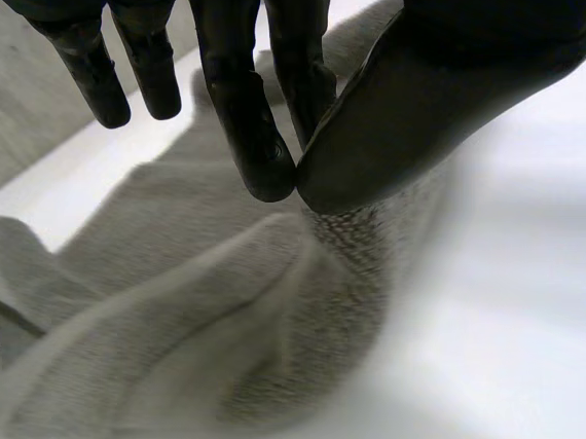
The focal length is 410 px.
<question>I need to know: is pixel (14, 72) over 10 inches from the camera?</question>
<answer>Yes</answer>
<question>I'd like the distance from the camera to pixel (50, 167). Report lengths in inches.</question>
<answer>Around 23.8 inches</answer>
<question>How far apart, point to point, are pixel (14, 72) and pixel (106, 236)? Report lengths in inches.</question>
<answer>Around 17.4 inches</answer>
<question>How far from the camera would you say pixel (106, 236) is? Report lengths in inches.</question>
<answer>Around 14.1 inches</answer>
